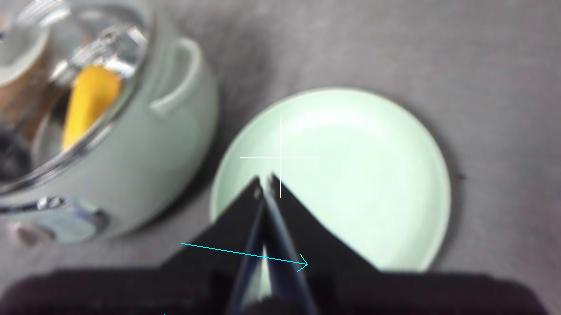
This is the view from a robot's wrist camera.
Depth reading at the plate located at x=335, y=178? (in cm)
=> 38.2 cm
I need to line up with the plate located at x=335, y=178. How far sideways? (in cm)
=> Right by 6.3 cm
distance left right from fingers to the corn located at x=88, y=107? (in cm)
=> Left by 17.5 cm
